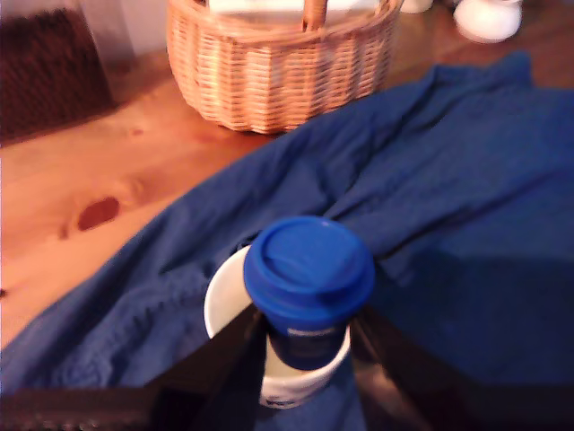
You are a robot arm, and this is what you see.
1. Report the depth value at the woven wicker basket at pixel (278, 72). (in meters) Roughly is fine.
0.33
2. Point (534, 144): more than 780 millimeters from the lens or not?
No
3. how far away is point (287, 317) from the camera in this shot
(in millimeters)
97
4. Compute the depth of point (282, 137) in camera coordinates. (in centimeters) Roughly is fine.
35
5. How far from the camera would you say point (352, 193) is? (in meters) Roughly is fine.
0.32
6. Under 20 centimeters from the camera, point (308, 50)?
No
